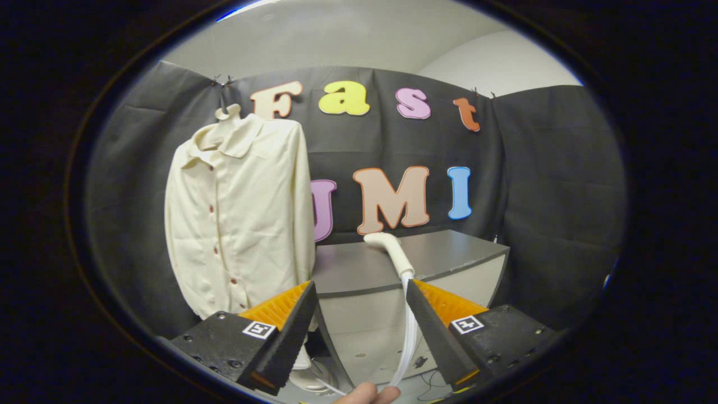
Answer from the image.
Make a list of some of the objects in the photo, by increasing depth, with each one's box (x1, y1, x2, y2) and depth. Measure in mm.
cream button-up shirt: [165, 113, 315, 320]; 300 mm
colorful decorative letter: [250, 81, 303, 120]; 637 mm
colorful decorative letter: [319, 81, 370, 116]; 713 mm
colorful decorative letter: [310, 180, 337, 242]; 725 mm
colorful decorative letter: [353, 166, 430, 235]; 769 mm
colorful decorative letter: [395, 88, 431, 120]; 773 mm
colorful decorative letter: [453, 98, 480, 132]; 828 mm
colorful decorative letter: [447, 167, 472, 220]; 849 mm

